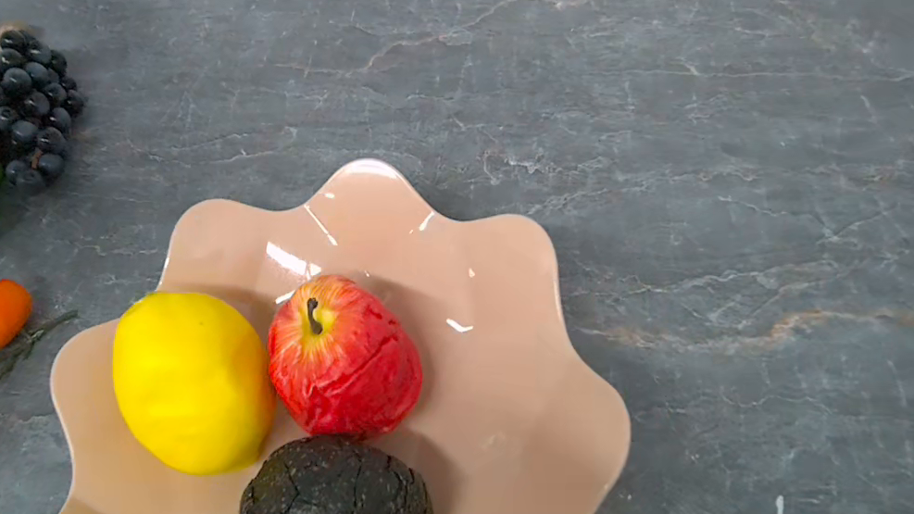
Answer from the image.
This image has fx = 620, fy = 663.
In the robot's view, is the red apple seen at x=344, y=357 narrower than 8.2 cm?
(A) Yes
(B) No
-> (A) Yes
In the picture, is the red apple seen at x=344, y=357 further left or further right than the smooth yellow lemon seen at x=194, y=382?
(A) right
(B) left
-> (A) right
